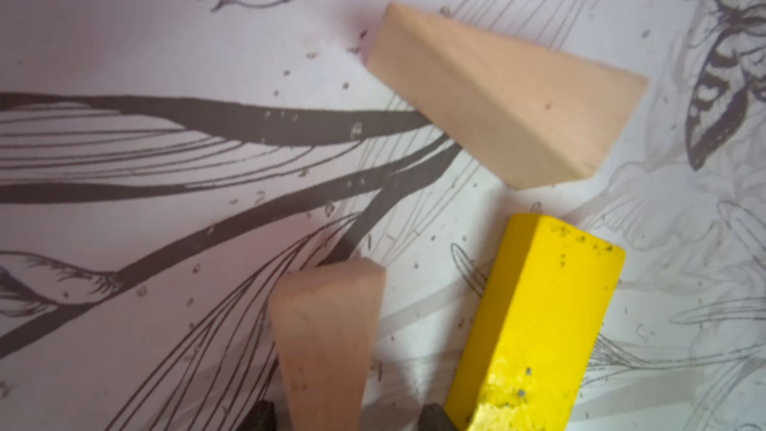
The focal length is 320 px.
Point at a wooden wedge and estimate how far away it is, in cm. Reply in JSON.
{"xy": [535, 109], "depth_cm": 7.2}
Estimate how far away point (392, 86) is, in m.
0.094
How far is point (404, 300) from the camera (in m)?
0.100
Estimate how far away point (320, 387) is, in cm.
6.9
